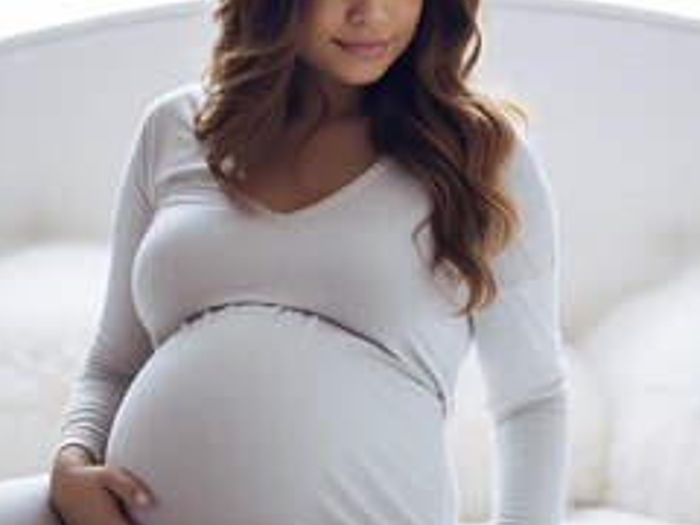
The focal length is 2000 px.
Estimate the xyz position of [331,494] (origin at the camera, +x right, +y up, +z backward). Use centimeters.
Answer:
(-2, -20, -173)

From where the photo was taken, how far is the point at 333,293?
5.93ft

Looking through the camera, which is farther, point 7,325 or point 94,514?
point 7,325

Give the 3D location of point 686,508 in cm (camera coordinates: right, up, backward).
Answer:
(41, -30, -244)

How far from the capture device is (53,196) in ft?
8.93

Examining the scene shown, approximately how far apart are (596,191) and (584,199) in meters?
0.02

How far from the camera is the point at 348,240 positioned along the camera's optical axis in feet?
5.92

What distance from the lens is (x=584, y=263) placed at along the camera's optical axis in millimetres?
2721

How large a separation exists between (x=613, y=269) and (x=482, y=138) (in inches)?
36.1

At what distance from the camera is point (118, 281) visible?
198cm

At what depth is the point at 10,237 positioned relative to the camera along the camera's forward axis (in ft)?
8.95

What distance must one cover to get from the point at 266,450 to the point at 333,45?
378 mm

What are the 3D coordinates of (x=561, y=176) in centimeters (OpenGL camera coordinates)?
(29, 12, -272)

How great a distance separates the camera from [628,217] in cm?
272

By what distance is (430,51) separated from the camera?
1.87 m

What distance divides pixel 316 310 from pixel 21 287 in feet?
2.69

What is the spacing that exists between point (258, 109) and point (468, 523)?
79 centimetres

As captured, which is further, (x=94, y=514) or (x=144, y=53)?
(x=144, y=53)

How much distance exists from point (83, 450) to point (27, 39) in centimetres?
101

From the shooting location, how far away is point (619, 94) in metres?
2.71

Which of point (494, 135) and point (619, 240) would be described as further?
point (619, 240)
